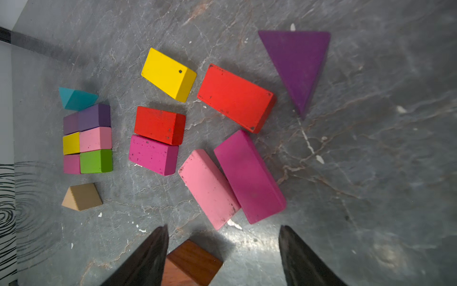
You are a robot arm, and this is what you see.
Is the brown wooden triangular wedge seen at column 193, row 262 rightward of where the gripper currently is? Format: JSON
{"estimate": false}
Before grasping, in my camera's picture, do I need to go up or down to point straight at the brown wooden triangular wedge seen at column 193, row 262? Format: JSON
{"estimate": "down"}
